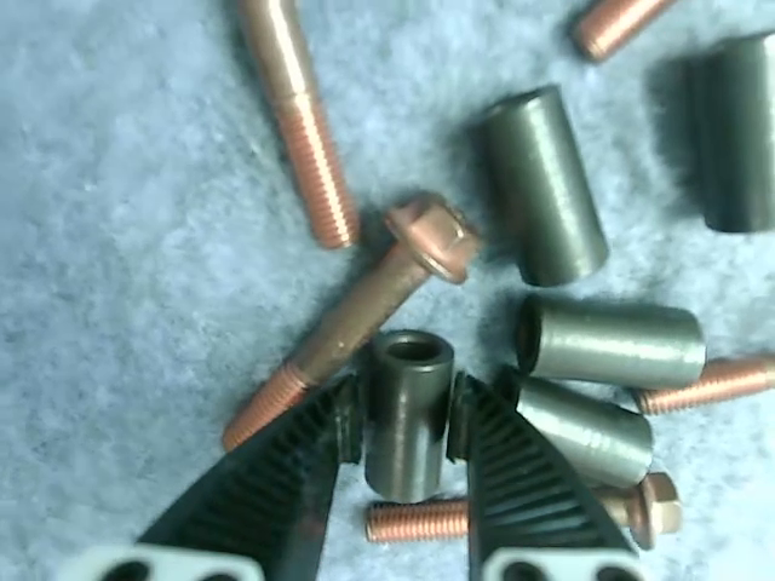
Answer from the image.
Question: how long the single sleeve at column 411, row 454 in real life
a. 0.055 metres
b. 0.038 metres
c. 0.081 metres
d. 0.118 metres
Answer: b

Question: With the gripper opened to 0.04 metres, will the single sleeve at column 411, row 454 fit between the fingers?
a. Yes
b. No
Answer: a

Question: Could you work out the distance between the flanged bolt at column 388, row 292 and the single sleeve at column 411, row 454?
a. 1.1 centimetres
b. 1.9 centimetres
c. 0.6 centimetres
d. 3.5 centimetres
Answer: d

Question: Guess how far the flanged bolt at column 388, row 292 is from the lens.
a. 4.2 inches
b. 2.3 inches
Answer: a

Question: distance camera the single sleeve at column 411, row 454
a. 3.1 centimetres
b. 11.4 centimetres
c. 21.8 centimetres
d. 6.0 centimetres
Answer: b

